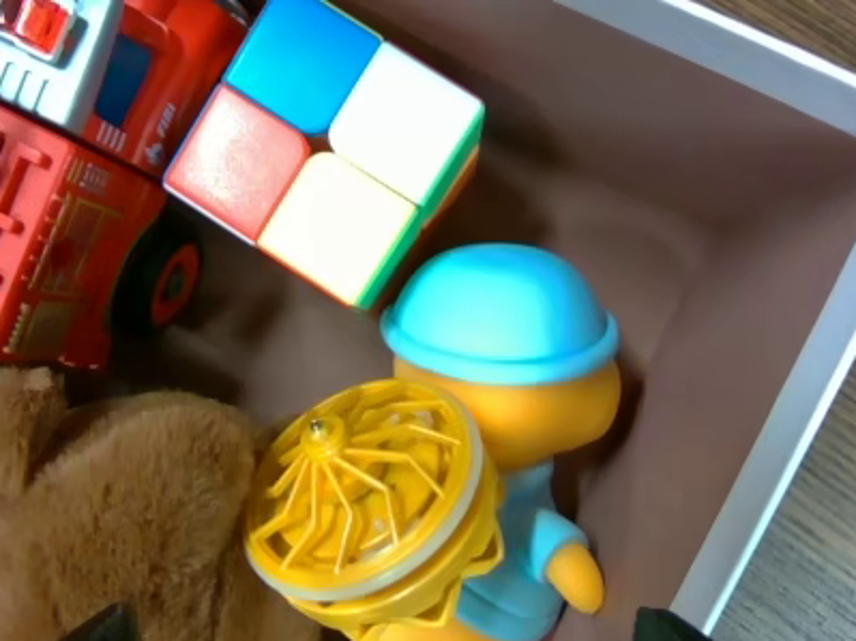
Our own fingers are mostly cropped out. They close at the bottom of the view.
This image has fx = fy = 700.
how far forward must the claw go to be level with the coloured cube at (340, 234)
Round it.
3 inches
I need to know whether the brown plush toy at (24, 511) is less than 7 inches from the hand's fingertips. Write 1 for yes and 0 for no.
1
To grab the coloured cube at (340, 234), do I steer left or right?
left
